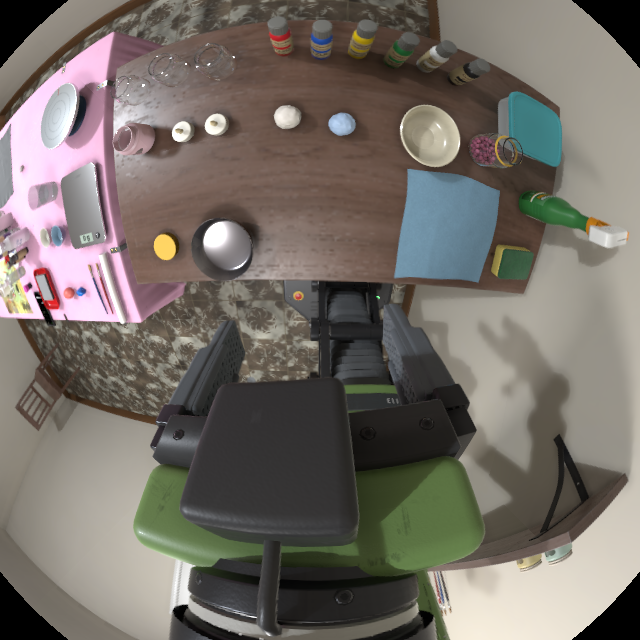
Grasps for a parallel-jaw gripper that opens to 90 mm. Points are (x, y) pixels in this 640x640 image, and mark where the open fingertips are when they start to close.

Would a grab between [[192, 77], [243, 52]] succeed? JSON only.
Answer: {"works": true}

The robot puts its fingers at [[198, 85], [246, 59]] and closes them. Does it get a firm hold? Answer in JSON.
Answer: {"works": false, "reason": "slips"}

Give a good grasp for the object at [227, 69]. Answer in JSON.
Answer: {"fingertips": [[196, 77], [234, 47]]}

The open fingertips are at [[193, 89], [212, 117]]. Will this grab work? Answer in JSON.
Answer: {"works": false, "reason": "finger_hits_object"}

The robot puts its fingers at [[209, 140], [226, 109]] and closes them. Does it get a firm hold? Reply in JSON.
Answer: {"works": true}

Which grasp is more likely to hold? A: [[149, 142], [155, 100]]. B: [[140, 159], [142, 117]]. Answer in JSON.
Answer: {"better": "B", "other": "slips"}

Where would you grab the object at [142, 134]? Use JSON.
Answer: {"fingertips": [[137, 161], [143, 116]]}

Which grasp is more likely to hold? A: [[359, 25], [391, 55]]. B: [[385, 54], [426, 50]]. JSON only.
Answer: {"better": "B", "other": "slips"}

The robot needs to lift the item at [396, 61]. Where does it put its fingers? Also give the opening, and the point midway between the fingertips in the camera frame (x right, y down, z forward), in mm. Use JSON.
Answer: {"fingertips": [[388, 38], [418, 57]], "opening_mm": 47, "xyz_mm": [111, -362, 165]}

